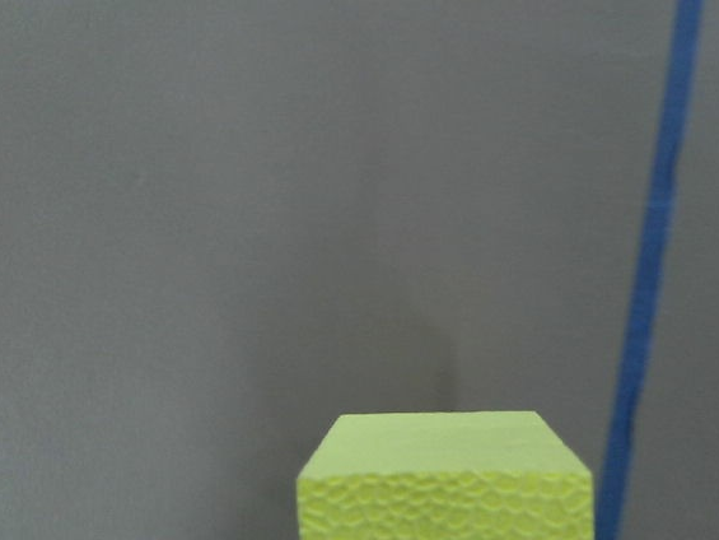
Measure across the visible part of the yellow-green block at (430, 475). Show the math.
Actual size ~ 6.3 cm
Edges: (298, 475), (592, 475)
Size in the image = 592 - 298 = 294 px
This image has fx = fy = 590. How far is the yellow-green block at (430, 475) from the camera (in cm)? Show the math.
Depth = focal length * actual size / size in the image = 590 * 6.3 / 294 = 12.6 cm
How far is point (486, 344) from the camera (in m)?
0.22
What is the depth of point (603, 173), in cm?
22.7
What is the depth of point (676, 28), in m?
0.23
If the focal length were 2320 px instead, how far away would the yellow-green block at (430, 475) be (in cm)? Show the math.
Depth = focal length * actual size / size in the image = 2320 * 6.3 / 294 = 49.7 cm
